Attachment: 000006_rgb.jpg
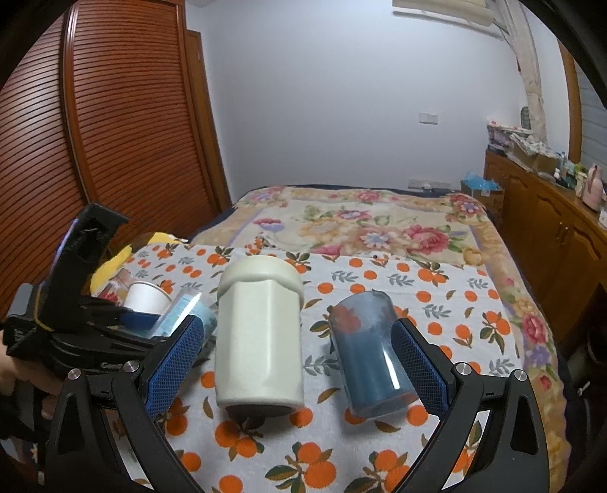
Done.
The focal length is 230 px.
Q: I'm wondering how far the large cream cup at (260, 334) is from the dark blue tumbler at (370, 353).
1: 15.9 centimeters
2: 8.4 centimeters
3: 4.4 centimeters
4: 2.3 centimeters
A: 2
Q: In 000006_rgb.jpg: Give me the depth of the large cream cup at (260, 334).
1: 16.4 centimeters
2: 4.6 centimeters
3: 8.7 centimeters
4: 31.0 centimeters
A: 1
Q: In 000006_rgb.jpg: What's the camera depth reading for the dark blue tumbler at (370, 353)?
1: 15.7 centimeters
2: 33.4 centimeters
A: 1
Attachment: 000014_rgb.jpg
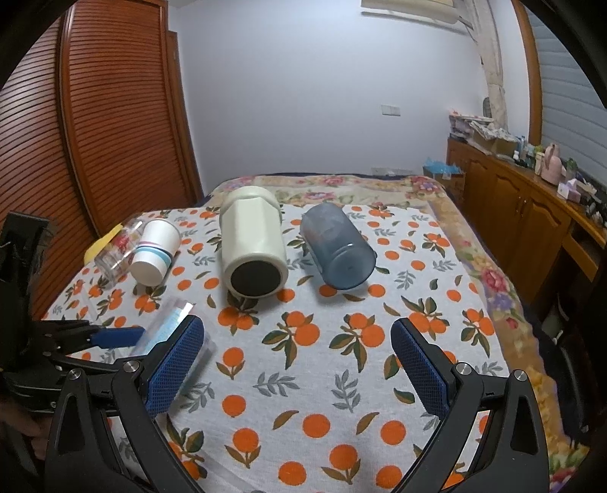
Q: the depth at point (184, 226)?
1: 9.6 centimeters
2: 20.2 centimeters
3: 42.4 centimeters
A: 3
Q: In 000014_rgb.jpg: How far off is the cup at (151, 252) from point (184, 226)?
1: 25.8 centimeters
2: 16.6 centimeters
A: 2
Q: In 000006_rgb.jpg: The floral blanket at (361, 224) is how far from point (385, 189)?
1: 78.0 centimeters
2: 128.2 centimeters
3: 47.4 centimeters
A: 3
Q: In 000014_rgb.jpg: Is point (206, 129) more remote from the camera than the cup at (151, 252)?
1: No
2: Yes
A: 2
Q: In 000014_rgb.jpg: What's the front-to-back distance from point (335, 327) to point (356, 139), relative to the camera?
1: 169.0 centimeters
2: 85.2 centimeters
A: 1
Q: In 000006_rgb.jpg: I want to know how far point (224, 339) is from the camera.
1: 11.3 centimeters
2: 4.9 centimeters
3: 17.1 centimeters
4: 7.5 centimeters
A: 3
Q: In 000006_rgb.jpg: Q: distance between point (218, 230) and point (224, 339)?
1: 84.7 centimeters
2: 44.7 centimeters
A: 1
